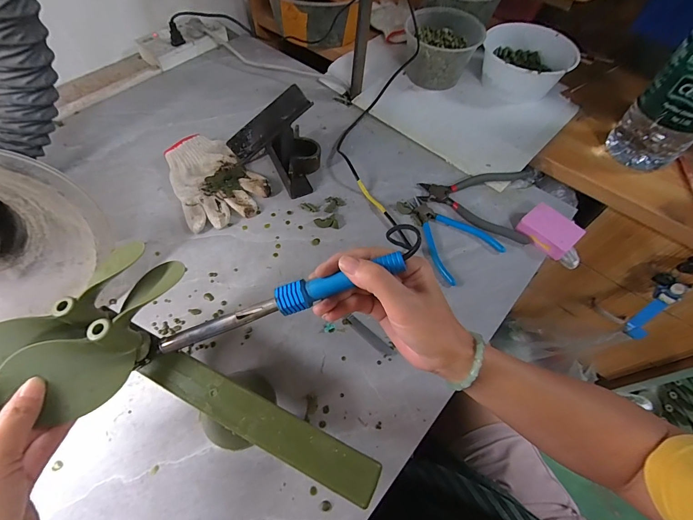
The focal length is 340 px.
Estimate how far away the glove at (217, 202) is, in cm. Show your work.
Edges: (190, 135), (228, 226)
True size across the view ≈ 15.7 cm
Apparent size = √((228 - 190)² + (226 - 135)²) = 99 px
Depth = focal length · true size / apparent size = 340 · 15.7 / 99 = 53.9 cm
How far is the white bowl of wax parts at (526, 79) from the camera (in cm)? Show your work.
Edges: (482, 61), (580, 61)
True size across the view ≈ 19.4 cm
Apparent size = 580 - 482 = 98 px
Depth = focal length · true size / apparent size = 340 · 19.4 / 98 = 67.3 cm
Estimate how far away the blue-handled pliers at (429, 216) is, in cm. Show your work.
Edges: (398, 202), (455, 286)
True size across the view ≈ 14.9 cm
Apparent size = √((455 - 398)² + (286 - 202)²) = 102 px
Depth = focal length · true size / apparent size = 340 · 14.9 / 102 = 49.7 cm
